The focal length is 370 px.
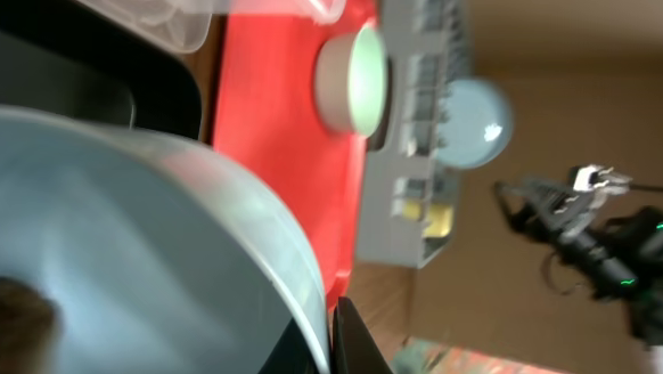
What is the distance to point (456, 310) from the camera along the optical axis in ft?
3.433

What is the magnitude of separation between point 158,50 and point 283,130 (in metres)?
0.184

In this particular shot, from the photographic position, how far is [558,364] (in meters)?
0.950

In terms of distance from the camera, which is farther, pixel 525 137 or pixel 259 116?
pixel 525 137

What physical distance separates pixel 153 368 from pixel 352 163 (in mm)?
412

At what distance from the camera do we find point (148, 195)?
10.9 cm

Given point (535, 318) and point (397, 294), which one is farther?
point (535, 318)

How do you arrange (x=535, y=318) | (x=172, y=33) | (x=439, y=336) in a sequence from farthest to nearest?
1. (x=439, y=336)
2. (x=535, y=318)
3. (x=172, y=33)

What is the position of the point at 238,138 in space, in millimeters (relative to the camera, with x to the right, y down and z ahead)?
(-73, -38, 289)

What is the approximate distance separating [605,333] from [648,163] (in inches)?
17.30

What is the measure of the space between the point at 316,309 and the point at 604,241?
1.834ft

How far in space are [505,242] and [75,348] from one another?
106.6 cm

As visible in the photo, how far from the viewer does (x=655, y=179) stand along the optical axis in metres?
0.909

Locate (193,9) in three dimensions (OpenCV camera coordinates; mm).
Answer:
(-82, -105, 216)

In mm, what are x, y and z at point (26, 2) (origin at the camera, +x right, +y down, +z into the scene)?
(-111, -67, 133)

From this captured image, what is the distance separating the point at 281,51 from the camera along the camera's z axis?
13.07 inches

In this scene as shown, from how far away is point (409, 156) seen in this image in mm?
552

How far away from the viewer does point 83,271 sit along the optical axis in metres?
0.116

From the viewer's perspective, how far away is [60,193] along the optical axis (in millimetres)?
109

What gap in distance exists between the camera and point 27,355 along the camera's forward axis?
0.362 ft

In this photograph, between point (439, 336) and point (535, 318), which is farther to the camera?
point (439, 336)

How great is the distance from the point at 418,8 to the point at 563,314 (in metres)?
0.860

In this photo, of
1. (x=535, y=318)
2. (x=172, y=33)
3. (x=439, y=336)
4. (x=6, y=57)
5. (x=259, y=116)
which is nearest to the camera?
(x=6, y=57)
